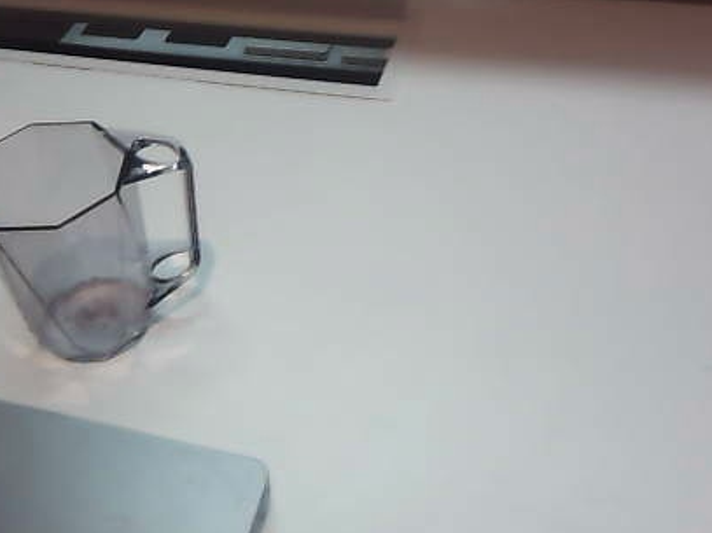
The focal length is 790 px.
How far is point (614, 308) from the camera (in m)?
0.407
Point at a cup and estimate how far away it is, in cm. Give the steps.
Position in the image: (51, 193)
Edge pixels: (40, 123), (152, 317)
Span in pixels = sqrt((152 - 40)**2 + (317 - 123)**2) = 224 px
Real span ~ 11.4 cm
Distance = focal length * real span / span in pixels = 790 * 11.4 / 224 = 40.2 cm
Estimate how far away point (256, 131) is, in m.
0.536
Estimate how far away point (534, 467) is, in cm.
35.4
